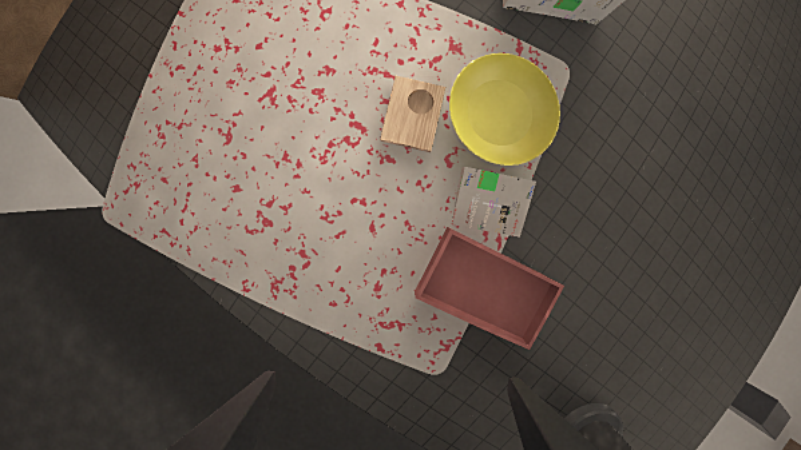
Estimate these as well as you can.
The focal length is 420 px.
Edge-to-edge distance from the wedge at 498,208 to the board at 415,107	35 millimetres
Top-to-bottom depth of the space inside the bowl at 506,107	24 millimetres
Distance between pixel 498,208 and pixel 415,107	131 millimetres
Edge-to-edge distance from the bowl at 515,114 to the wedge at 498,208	10 millimetres
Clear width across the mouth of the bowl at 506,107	109 millimetres
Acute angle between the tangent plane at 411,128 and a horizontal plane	0°
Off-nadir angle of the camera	5°
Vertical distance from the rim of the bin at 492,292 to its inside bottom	23 millimetres
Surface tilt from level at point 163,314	90°
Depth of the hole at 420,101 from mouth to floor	10 millimetres
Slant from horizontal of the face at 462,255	0°
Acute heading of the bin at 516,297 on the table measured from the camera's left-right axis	26°
